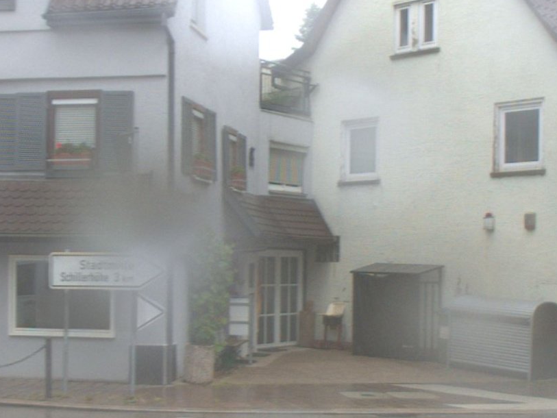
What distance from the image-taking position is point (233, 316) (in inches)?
828

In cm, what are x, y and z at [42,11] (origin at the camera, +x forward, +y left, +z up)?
(1808, 381, 304)

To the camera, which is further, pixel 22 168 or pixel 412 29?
pixel 412 29

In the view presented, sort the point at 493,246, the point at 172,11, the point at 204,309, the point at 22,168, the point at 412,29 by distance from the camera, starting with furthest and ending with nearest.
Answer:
the point at 412,29 > the point at 493,246 > the point at 204,309 > the point at 172,11 > the point at 22,168

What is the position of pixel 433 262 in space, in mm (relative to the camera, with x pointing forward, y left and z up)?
(22981, -3224, -1047)

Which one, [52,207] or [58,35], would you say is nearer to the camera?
[52,207]

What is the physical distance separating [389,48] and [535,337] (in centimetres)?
733

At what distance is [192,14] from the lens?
61.8 ft

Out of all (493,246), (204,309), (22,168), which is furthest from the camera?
(493,246)

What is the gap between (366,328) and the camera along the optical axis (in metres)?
23.1

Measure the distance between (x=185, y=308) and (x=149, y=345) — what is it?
1.03 m

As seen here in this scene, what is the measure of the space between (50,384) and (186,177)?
14.1ft

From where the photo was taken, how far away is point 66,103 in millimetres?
18056

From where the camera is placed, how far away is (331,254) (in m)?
25.3

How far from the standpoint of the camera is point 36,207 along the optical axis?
15967 millimetres

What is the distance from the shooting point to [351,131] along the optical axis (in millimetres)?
25066

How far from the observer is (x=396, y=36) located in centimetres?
2402

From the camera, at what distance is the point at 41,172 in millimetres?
18127

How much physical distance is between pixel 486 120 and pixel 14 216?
1019cm

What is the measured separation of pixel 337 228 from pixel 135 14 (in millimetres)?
9143

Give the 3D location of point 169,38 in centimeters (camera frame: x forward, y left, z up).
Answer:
(1771, 173, 257)

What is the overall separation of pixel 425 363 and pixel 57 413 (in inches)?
293

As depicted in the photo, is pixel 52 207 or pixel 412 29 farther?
pixel 412 29
